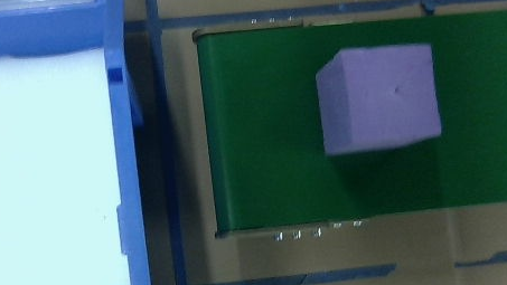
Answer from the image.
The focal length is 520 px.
Not the length, the width: how wide is the purple block? Use a full sentence. -> The purple block is roughly 7.6 cm across.
What is the direct line distance between the purple block located at (375, 91) and the green conveyor belt located at (277, 180)? Use a full sentence. -> A straight line from the purple block located at (375, 91) to the green conveyor belt located at (277, 180) would be 9.0 cm long.
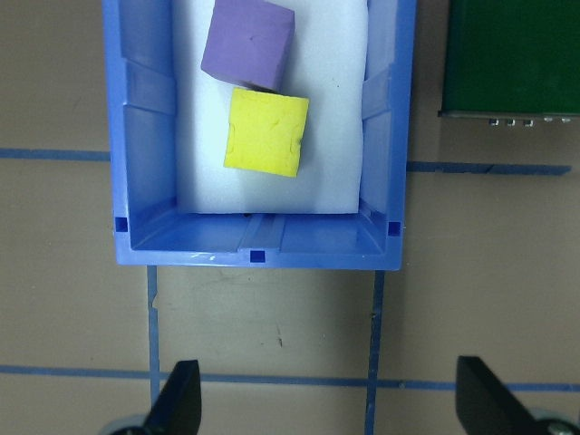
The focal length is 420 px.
Not the length, the width: how wide is the yellow foam block located at (266, 121)? Use a full sentence. -> The yellow foam block located at (266, 121) is roughly 5.6 cm across.
What is the direct line distance between the purple block located at (250, 35) and the yellow foam block located at (266, 121)? Use a full sentence. -> A straight line from the purple block located at (250, 35) to the yellow foam block located at (266, 121) would be 6.4 cm long.
